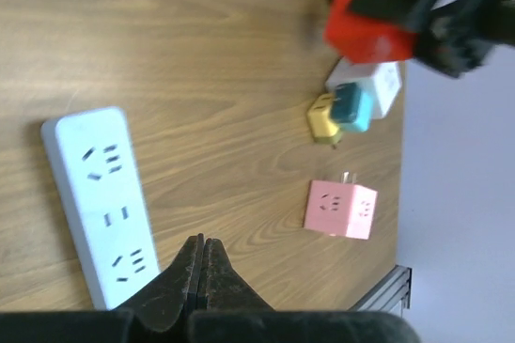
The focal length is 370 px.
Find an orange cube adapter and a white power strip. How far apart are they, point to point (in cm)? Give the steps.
Orange cube adapter: pixel (366, 40), depth ≈ 32.8 cm
White power strip: pixel (88, 144), depth ≈ 21.0 cm
Gap across the image ≈ 23.5 cm
Depth gap = 32.8 - 21.0 = 11.8 cm
Straight-line distance = √(gap across the image² + depth gap²) = √(23.5² + 11.8²) = 26.3 cm
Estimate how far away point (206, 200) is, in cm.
32.0
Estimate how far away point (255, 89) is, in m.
0.35
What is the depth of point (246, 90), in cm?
33.8
